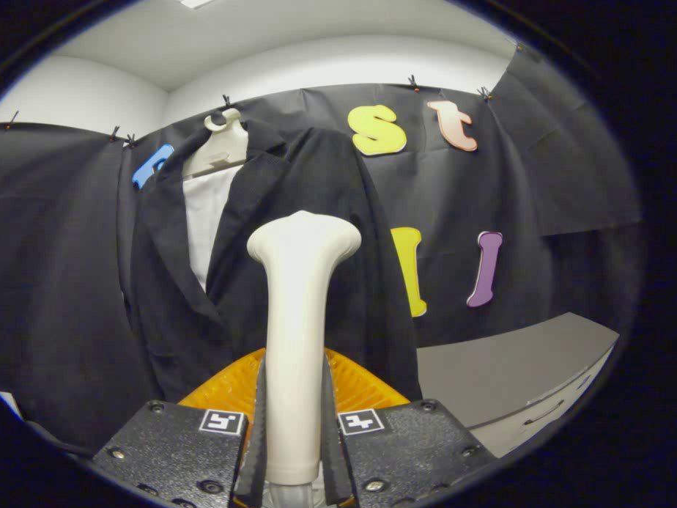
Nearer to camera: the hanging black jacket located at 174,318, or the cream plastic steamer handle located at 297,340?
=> It looks like the cream plastic steamer handle is nearer.
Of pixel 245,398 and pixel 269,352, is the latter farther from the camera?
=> Yes
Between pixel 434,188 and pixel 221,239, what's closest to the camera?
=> Looks like pixel 221,239.
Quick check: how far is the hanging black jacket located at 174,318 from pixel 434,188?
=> Just about 0.824 metres.
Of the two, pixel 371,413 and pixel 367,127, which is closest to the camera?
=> Pixel 371,413, by the look of it.
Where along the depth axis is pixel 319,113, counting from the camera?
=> 0.740 metres, roughly.
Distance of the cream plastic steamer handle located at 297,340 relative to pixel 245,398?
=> Roughly 0.046 metres in a straight line.
